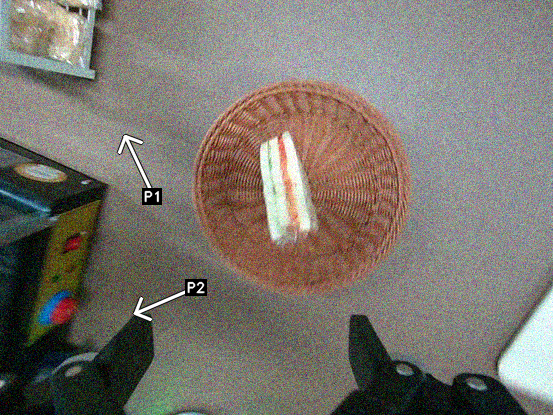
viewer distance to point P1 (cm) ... 51.2
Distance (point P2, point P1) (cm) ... 31.2
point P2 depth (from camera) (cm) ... 59.9
